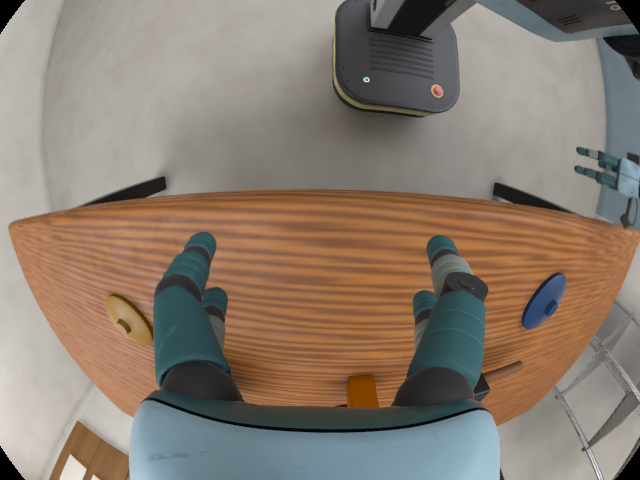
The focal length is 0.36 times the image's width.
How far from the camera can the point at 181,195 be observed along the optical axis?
20.3cm

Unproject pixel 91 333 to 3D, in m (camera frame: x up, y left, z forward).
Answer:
(-0.199, 0.486, 0.283)

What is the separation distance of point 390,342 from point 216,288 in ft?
0.674

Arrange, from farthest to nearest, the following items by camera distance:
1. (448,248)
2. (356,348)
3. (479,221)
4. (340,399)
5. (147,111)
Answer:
1. (147,111)
2. (340,399)
3. (356,348)
4. (479,221)
5. (448,248)

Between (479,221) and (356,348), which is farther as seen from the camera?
(356,348)

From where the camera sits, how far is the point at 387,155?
35.55 inches

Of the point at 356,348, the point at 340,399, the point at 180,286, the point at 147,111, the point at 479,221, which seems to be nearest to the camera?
the point at 180,286

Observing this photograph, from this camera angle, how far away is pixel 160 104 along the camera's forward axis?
78.6 cm

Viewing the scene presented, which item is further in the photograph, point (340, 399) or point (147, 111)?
point (147, 111)

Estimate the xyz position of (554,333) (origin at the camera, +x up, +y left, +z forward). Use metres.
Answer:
(-0.197, -0.495, 0.271)

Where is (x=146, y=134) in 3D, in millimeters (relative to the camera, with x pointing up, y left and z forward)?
(534, 879, 841)

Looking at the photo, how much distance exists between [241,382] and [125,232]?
0.858ft

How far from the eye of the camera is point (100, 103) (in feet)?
2.385

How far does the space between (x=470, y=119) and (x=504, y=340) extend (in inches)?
39.35

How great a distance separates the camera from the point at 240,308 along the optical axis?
0.731 ft

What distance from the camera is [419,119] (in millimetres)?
832

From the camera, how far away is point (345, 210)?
0.181m

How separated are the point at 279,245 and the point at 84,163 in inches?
67.74

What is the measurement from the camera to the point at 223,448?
0.069 ft

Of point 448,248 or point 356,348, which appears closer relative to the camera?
point 448,248

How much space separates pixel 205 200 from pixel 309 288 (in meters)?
0.125

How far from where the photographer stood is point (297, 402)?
0.306 metres
